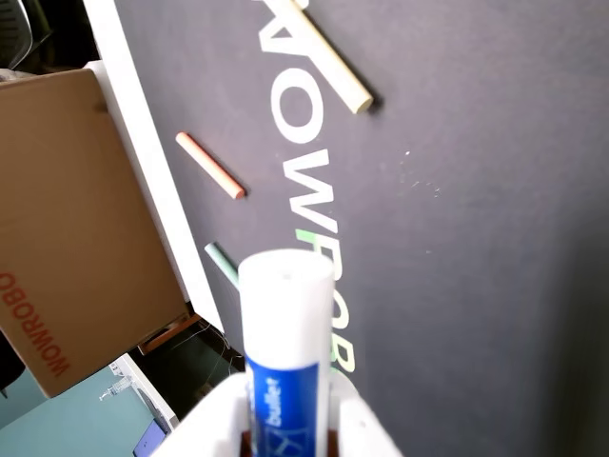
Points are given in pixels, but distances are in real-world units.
line length the point at [127, 383] to the point at [292, 245] = 2.22 metres.
camera-to-point at [292, 245] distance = 0.24 metres.
the point at [416, 177] distance from the point at [455, 357] = 0.10 metres.
the point at [299, 180] distance from viewpoint = 0.20 metres.
the point at [485, 227] depth value = 0.13 metres.
